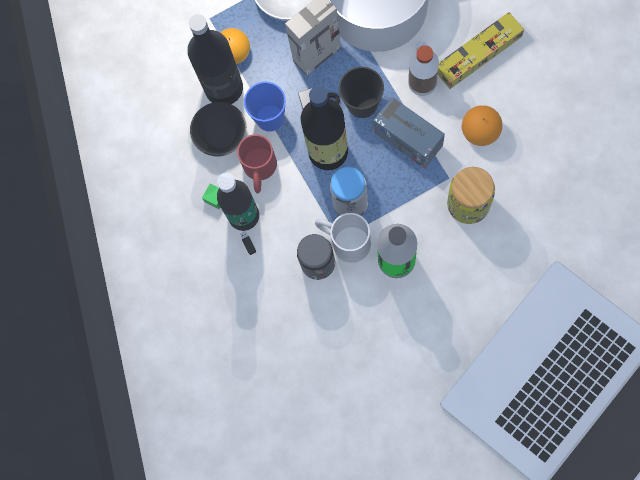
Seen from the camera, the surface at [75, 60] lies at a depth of 2.2 meters.
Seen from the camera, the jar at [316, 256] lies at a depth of 1.9 meters.
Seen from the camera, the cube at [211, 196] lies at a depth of 2.1 meters.
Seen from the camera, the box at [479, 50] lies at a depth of 2.1 meters.
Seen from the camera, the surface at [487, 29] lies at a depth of 2.1 meters.
